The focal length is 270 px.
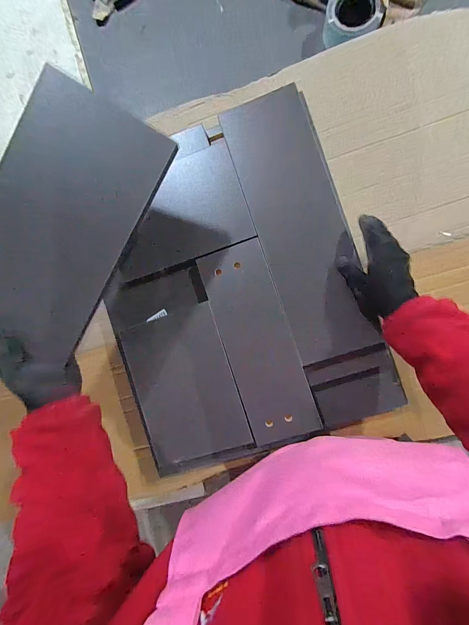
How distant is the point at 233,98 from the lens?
0.512 metres

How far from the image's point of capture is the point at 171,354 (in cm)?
46.0

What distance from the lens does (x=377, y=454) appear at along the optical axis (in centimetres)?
22.4

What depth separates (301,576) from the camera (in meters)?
0.153

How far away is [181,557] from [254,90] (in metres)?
0.688

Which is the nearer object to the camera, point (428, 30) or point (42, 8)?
point (428, 30)

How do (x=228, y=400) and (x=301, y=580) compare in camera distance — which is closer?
(x=301, y=580)

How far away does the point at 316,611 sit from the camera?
0.137 meters

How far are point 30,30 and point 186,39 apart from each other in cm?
40.8

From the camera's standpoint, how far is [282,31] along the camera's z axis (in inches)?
21.80

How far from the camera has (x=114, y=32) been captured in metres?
0.598

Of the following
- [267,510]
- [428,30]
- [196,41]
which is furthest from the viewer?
[196,41]

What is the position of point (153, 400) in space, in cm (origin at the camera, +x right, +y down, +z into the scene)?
(-14.0, 15.2, 45.6)

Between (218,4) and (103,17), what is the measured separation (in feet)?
0.876

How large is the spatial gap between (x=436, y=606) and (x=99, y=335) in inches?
21.26

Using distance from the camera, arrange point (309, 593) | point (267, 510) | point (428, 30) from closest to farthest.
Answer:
point (309, 593)
point (267, 510)
point (428, 30)

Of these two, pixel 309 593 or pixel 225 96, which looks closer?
pixel 309 593

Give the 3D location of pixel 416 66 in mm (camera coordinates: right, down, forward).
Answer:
(309, -418, 450)

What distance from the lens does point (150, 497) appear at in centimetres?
51.8

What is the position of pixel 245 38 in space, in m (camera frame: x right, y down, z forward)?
(0.023, -0.584, 0.565)

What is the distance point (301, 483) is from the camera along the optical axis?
21.1 cm

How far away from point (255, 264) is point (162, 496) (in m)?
0.485

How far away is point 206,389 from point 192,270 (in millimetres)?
208
